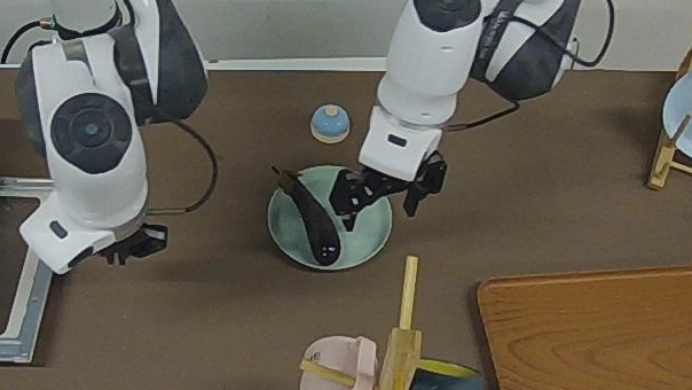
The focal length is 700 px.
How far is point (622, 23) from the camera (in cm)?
195.9
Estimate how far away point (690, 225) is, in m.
1.065
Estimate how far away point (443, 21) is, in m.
0.684
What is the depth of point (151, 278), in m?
0.996
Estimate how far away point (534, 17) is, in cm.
75.0
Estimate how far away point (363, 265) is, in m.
1.013
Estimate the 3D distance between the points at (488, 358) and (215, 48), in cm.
135.5
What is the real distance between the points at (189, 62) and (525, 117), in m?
0.688
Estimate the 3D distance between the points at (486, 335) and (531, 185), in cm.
28.2
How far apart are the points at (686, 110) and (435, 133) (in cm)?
53.5
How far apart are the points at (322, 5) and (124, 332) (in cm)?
123.2
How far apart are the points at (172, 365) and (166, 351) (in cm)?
2.2
